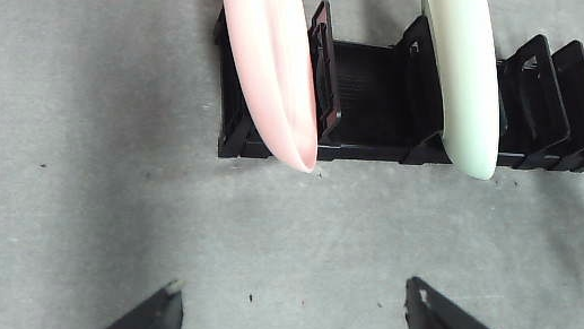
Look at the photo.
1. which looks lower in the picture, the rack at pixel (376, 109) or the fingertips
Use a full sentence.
In the picture, the fingertips appear lower than the rack at pixel (376, 109).
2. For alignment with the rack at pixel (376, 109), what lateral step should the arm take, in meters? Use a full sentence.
To line the gripper up with the rack at pixel (376, 109), it needs to move 0.074 meters right.
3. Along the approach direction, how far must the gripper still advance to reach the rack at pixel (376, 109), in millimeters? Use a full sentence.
For the fingertips to be even with the rack at pixel (376, 109), the arm must advance 359 millimeters.
